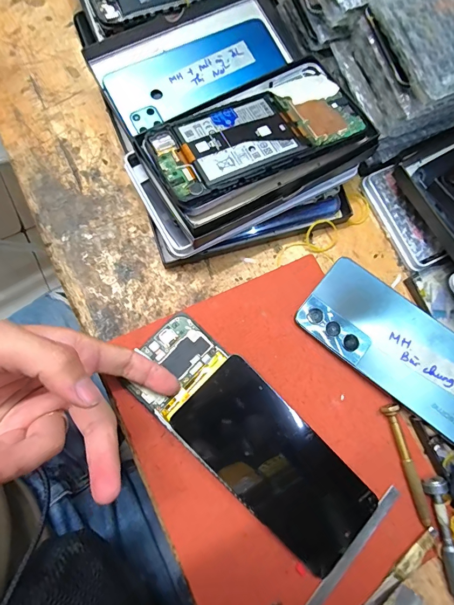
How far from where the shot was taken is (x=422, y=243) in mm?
332

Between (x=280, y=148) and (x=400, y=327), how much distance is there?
172 mm

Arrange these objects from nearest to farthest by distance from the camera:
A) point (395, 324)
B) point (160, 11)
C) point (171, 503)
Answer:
point (171, 503), point (395, 324), point (160, 11)

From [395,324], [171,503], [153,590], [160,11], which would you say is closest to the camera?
[171,503]

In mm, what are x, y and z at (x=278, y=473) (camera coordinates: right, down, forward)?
(133, 444, 967)

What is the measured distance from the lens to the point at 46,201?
0.33 metres

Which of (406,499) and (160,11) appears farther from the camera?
(160,11)

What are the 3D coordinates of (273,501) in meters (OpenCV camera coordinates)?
(0.114, 0.492, 0.923)

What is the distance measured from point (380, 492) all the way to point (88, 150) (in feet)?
1.25

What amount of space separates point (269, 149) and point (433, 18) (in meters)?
0.13

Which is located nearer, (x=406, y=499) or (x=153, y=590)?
(x=406, y=499)

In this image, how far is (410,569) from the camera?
274 millimetres

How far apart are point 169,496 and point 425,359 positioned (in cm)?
22.6

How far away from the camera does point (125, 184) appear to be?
337 mm

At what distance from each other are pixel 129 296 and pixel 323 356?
0.17 m

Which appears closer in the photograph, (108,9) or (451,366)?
(451,366)

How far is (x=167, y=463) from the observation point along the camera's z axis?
0.28 m

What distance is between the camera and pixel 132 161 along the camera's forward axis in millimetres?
315

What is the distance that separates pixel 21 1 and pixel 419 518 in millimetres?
586

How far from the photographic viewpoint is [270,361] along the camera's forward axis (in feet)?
1.01

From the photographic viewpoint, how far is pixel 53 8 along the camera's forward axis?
36.9 centimetres

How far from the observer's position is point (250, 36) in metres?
0.34

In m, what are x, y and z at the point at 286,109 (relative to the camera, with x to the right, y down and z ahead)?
(0.047, -0.153, 0.296)
